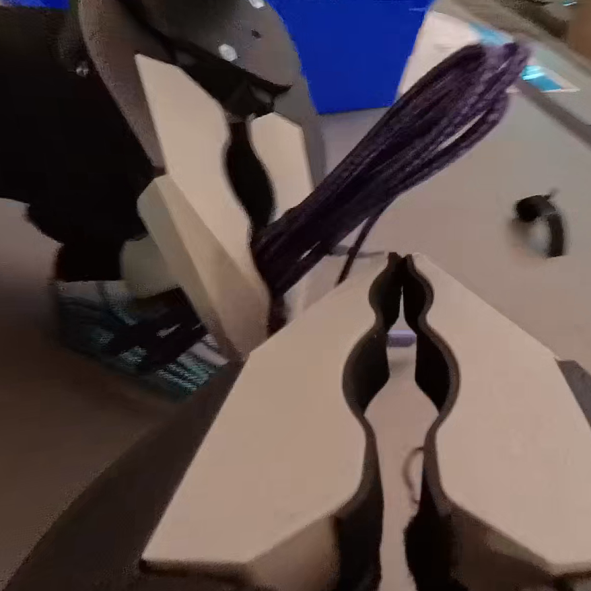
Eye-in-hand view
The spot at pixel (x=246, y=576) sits 2.5 in from the camera.
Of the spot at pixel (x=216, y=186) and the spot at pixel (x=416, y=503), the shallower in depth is the spot at pixel (x=216, y=186).
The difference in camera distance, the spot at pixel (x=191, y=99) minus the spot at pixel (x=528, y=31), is -128.7 in.
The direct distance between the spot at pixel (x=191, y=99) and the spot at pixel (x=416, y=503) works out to 7.0 in.
